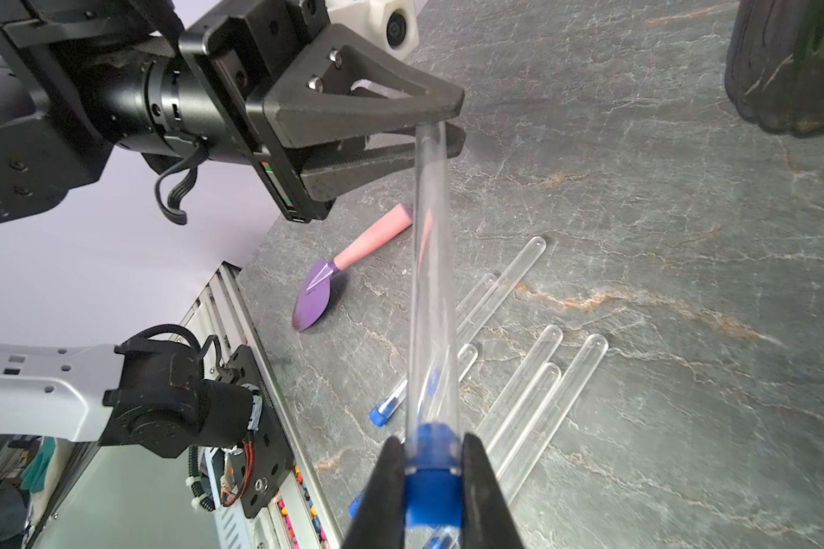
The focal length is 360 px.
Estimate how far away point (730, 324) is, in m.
0.218
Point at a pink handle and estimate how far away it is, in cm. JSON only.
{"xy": [397, 218], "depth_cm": 40.1}
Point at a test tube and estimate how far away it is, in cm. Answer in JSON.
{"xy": [433, 388], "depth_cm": 9.3}
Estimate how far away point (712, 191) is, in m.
0.252
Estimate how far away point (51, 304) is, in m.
0.542
